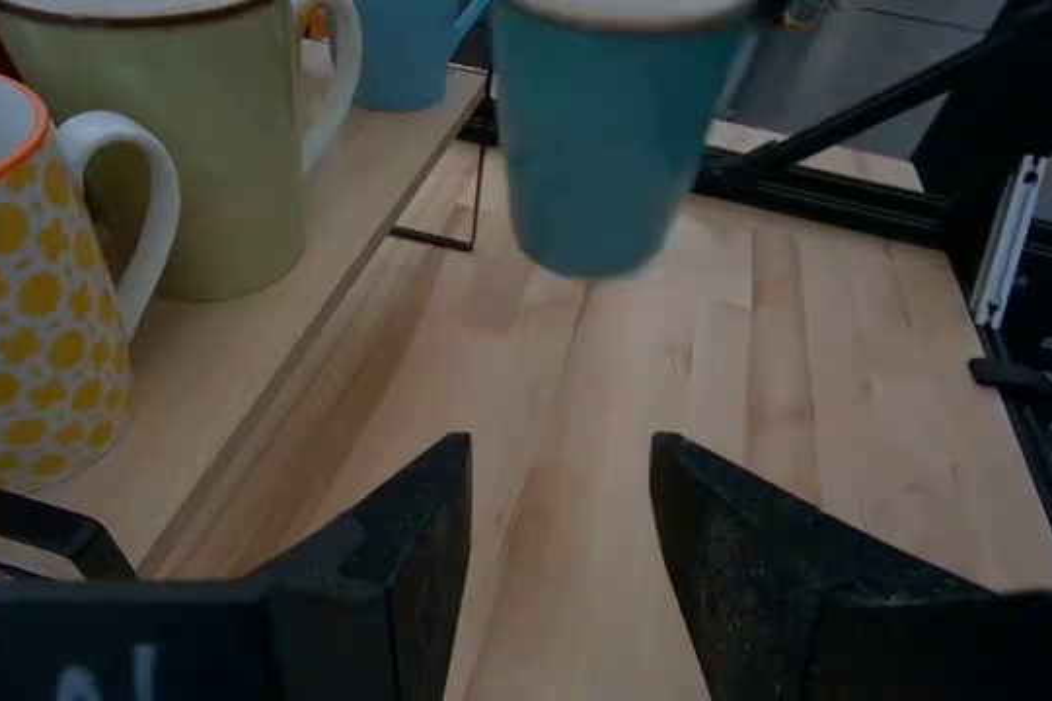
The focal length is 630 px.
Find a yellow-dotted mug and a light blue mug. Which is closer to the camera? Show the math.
Yellow-dotted mug: at (12, 320), depth ~ 15.7 cm
Light blue mug: at (394, 94), depth ~ 38.9 cm
Depths: 15.7 < 38.9
Answer: yellow-dotted mug
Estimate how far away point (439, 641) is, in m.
0.082
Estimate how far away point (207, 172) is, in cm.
22.1
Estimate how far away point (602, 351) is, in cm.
48.3
